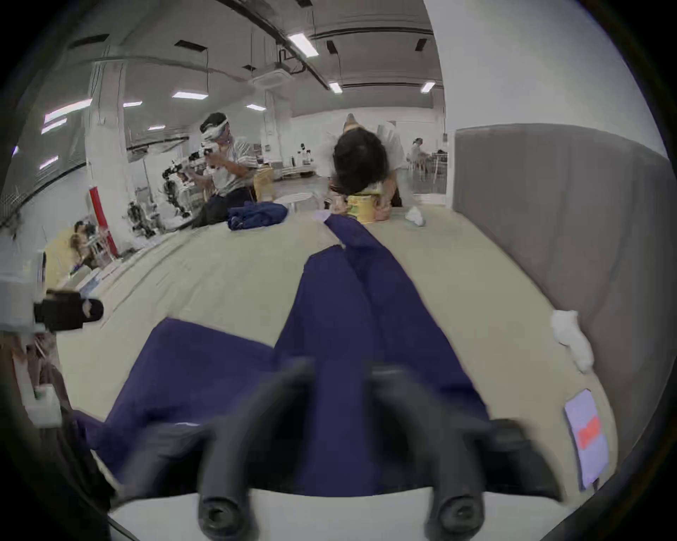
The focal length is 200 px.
Input: What's the camera depth reading for the spot at (446, 368)?
Output: 209 millimetres.
Input: Guess how far the spot at (328, 313) is from the lens.
Output: 292 millimetres.
Input: Measure the spot at (230, 170) to the spot at (446, 368), straight line.
Output: 1533 millimetres.
Input: I'd like to know the distance between the spot at (472, 395) and the spot at (328, 313).
Output: 227 millimetres.
